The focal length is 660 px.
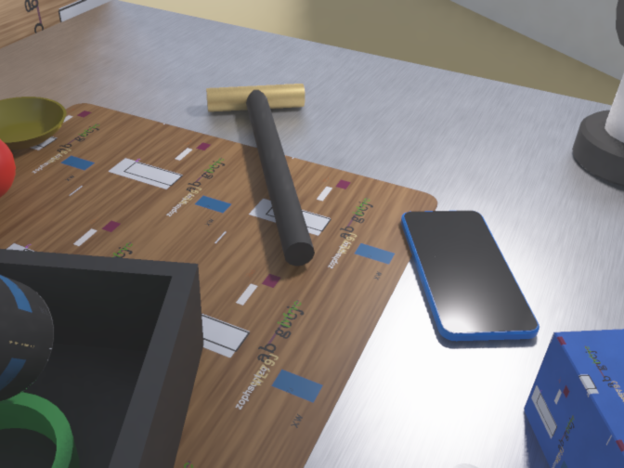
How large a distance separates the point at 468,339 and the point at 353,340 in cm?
8.2

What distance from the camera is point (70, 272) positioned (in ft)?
1.340

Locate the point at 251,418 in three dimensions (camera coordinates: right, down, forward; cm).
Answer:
(-3.9, 11.7, 41.5)

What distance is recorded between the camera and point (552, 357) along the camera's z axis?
1.294 feet

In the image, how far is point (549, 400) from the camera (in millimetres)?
399

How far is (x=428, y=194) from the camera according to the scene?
62.8 cm

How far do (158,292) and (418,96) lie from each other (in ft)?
1.609

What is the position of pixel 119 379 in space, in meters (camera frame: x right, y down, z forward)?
(-0.128, 0.097, 0.429)

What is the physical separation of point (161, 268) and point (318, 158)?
30.0 cm

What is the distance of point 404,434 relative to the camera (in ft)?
1.359

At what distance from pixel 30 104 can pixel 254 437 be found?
48.5 centimetres

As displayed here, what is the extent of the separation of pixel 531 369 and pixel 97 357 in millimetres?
300

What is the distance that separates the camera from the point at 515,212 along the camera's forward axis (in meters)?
0.614

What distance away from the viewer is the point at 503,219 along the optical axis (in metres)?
0.604

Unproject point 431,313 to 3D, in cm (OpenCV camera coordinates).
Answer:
(9.0, 6.0, 50.2)

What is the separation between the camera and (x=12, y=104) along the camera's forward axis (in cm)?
69.7

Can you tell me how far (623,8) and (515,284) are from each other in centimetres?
29.5

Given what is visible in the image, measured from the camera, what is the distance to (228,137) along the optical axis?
699 millimetres
